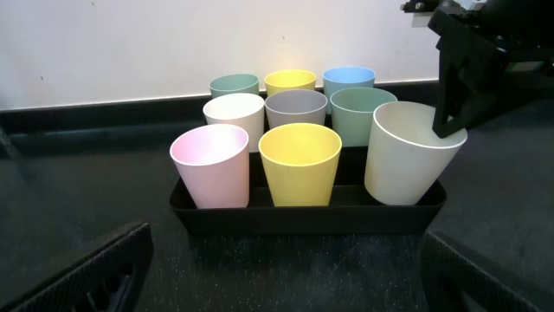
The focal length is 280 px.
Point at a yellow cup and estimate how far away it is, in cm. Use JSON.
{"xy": [300, 146], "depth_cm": 30.7}
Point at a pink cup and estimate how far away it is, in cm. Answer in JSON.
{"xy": [209, 151], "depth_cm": 31.2}
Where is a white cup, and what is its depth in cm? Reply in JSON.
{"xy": [410, 155], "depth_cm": 23.1}
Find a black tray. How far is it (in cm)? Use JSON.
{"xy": [355, 215], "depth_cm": 26.8}
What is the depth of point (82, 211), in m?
0.348
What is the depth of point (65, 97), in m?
0.536
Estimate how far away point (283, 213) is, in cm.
26.7
